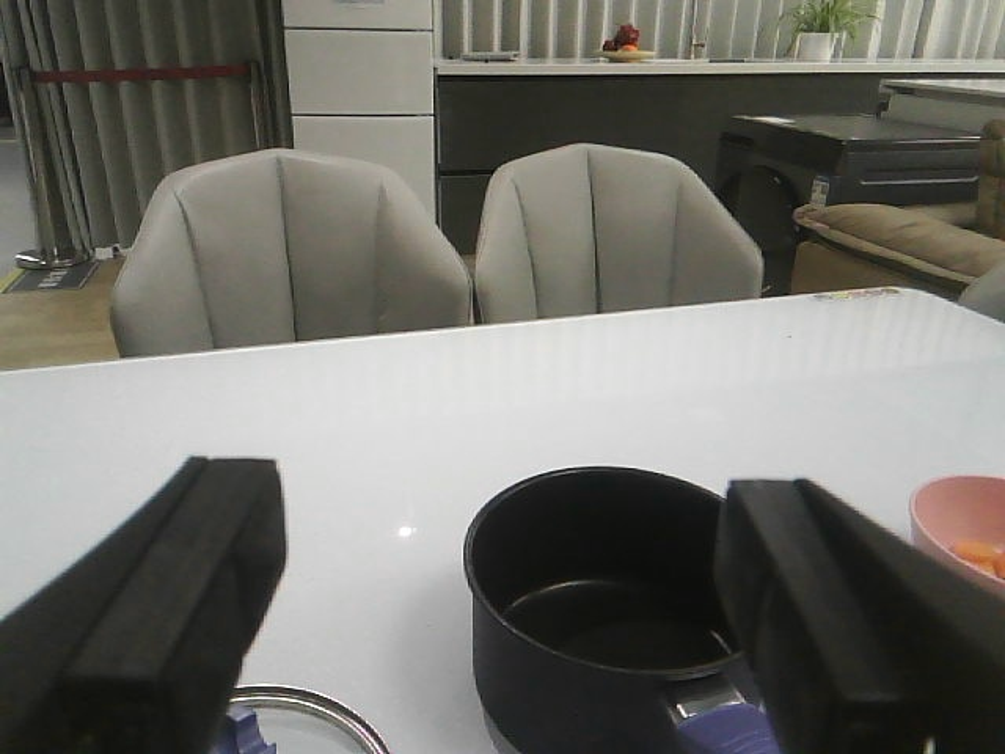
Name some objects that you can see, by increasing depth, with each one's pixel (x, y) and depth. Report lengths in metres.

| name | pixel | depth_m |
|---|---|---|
| black pot | [599, 619] | 0.493 |
| orange food piece | [975, 552] | 0.530 |
| pink bowl | [947, 511] | 0.547 |
| beige chair | [272, 245] | 1.149 |
| beige chair | [573, 230] | 1.280 |
| beige chair | [953, 252] | 1.584 |
| brown cushion | [930, 245] | 1.635 |
| black washing machine | [768, 167] | 2.229 |

